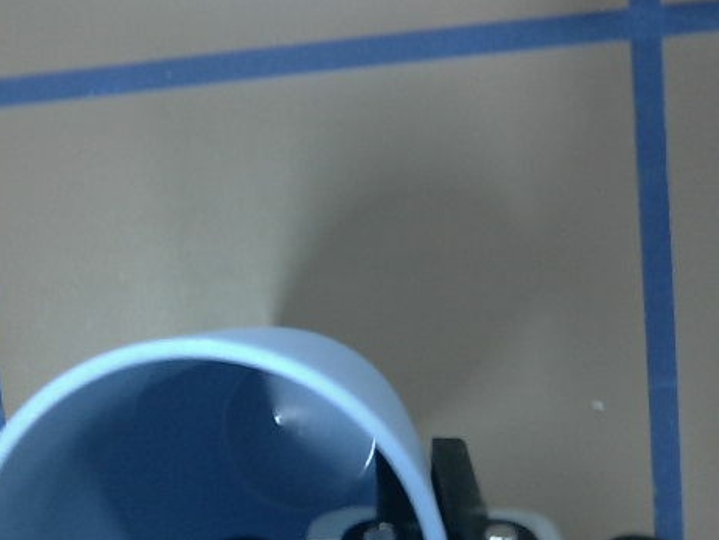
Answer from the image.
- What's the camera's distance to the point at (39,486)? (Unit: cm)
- 14.3 centimetres
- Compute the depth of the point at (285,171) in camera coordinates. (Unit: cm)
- 25.1 centimetres
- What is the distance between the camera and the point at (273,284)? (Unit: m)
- 0.254 metres
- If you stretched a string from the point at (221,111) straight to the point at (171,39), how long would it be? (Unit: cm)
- 2.9 centimetres
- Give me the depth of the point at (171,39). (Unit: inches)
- 9.9 inches
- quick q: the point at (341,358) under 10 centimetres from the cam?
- Nope
